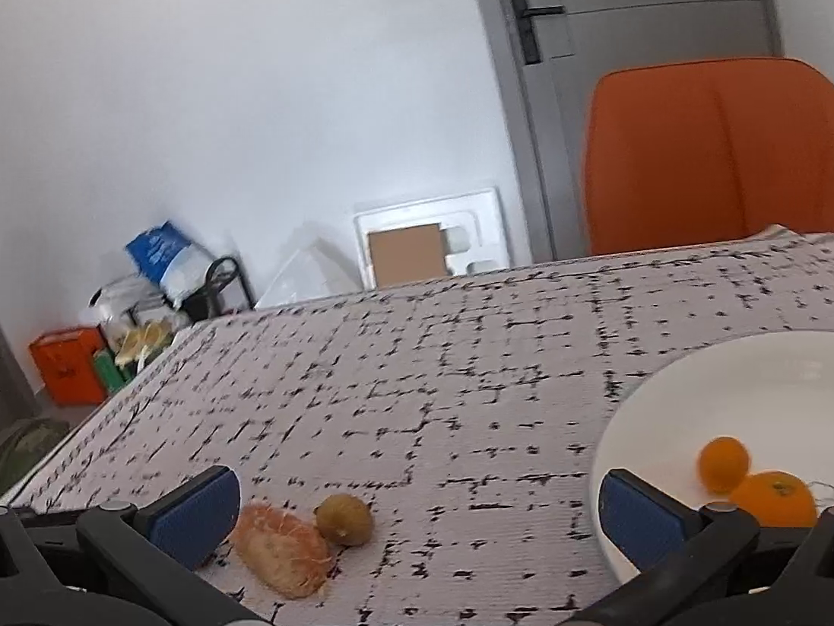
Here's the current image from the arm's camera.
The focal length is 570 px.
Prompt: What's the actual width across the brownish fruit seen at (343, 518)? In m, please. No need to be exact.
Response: 0.03 m

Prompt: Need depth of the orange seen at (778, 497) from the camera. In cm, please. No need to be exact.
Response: 17 cm

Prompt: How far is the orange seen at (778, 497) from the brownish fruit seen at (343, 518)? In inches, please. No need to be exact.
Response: 7 in

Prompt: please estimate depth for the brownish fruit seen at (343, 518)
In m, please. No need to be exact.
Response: 0.25 m

